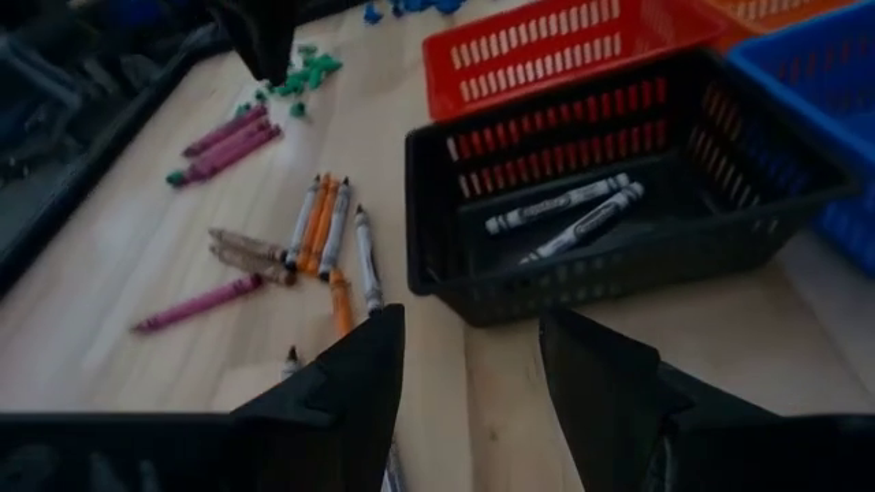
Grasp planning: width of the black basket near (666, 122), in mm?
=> Best guess: 153 mm.
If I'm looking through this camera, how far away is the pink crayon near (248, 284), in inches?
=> Maybe 10.8 in.
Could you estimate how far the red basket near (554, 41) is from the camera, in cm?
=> 31.2 cm from the camera.
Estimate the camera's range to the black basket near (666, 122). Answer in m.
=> I'd estimate 0.235 m.
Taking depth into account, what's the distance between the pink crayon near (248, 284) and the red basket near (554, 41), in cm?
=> 26.5 cm or so.
